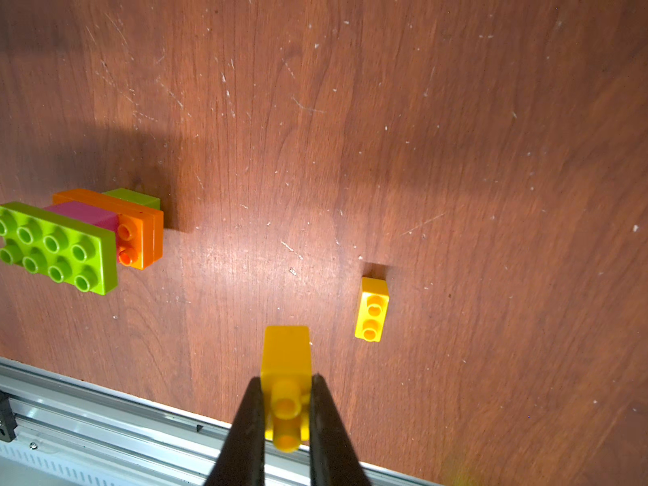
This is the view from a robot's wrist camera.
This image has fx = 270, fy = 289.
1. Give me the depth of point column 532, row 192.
approx. 15.6 centimeters
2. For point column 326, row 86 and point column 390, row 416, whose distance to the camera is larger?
point column 390, row 416
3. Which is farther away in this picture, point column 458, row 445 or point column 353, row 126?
point column 458, row 445
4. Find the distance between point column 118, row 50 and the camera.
approx. 15.0 centimeters
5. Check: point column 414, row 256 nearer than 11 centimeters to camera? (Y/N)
N
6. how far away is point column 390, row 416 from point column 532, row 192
approx. 17.3 centimeters
